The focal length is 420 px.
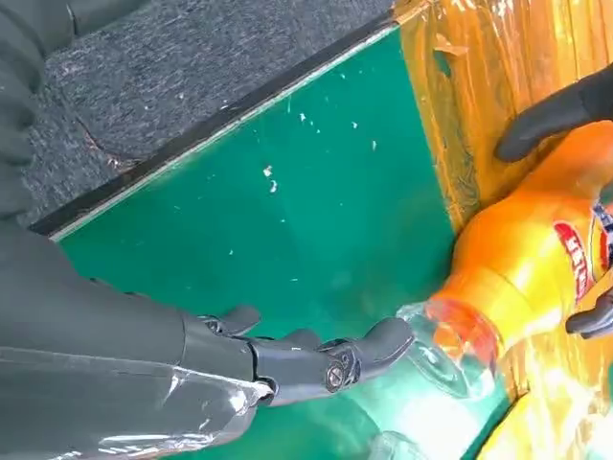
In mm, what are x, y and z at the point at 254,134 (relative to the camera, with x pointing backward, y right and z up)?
(-174, -22, 40)

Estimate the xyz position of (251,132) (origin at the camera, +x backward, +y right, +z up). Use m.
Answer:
(-0.173, -0.023, 0.041)

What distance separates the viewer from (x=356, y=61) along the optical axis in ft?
0.642

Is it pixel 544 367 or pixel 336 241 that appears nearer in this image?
pixel 336 241

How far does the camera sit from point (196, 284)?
0.563 ft

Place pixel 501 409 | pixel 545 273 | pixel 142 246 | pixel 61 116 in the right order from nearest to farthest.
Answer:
pixel 142 246 < pixel 545 273 < pixel 501 409 < pixel 61 116

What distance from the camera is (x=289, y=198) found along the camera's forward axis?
0.189 m

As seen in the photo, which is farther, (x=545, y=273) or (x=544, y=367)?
(x=544, y=367)

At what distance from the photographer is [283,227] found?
190 mm

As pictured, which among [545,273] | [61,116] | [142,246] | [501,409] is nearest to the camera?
[142,246]

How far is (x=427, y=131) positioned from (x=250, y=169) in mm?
110

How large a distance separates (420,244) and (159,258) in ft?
0.491

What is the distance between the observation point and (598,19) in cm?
30.6

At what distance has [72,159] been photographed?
1.985 feet

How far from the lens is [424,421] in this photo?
0.282 metres

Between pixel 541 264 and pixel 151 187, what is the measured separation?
0.667 feet

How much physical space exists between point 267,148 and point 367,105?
2.32 inches

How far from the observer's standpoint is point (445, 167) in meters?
0.244

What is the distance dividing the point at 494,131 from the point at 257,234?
6.91 inches

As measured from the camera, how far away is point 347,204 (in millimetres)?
208

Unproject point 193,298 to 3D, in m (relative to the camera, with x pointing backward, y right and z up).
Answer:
(-0.172, -0.047, -0.028)

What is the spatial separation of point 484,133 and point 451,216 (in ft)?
0.184

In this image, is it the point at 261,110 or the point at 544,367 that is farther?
the point at 544,367
